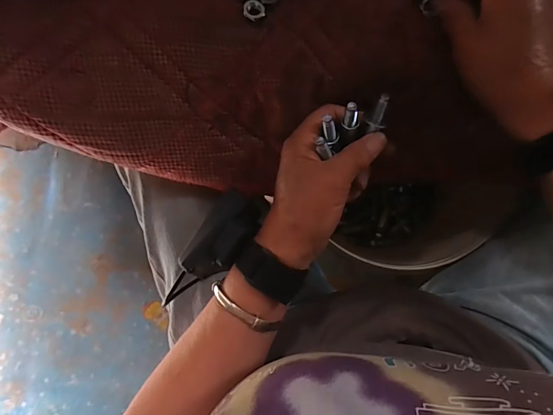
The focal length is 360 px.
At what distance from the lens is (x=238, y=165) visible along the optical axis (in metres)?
0.32

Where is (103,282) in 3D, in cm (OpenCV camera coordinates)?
(-35.8, 15.6, 79.2)

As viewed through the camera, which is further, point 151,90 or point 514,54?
point 151,90

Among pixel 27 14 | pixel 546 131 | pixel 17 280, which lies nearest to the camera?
pixel 546 131

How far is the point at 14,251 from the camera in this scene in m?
0.76

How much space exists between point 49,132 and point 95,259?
57.8 centimetres

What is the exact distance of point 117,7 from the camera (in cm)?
26.6

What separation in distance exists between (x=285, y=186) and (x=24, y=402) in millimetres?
820

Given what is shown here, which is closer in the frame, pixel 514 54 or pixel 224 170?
pixel 514 54

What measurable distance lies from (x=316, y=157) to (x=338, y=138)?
0.03 meters

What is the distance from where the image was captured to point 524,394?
0.18 m

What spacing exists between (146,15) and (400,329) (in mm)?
312

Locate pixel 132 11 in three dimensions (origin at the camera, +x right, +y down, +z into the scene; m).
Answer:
(-0.104, -0.144, 0.268)

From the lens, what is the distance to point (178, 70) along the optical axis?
27.7 cm

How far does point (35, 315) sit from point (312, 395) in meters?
0.78

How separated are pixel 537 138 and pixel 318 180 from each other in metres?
0.14

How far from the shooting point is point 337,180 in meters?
0.25

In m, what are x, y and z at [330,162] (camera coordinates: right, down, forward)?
(0.040, -0.032, 0.250)

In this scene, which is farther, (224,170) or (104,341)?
(104,341)

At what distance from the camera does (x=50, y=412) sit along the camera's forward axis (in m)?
0.77

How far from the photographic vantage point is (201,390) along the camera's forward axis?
0.803 feet

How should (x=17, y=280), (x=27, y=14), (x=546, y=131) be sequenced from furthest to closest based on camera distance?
(x=17, y=280)
(x=27, y=14)
(x=546, y=131)

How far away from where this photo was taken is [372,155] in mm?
259
